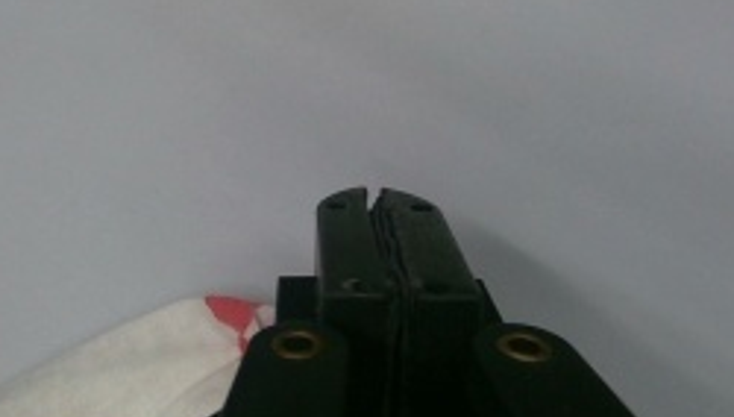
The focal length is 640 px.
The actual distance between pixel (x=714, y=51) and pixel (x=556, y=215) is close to 5.7 cm.
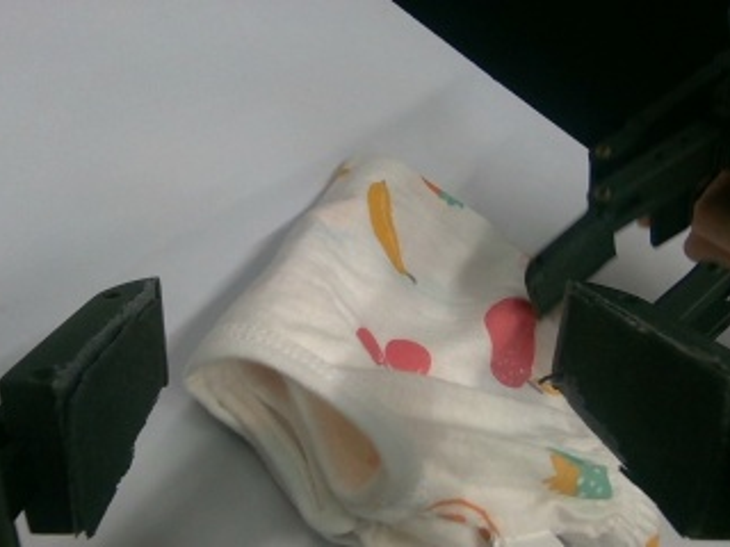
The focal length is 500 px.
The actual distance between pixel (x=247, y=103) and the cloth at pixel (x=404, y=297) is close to 12.4 cm.
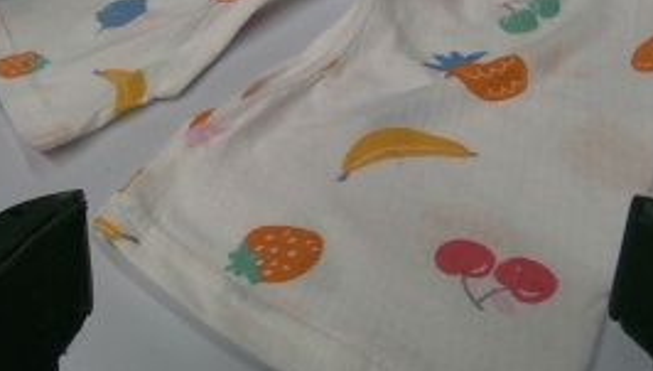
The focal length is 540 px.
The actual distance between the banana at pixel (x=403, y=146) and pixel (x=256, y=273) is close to 7.0 cm.
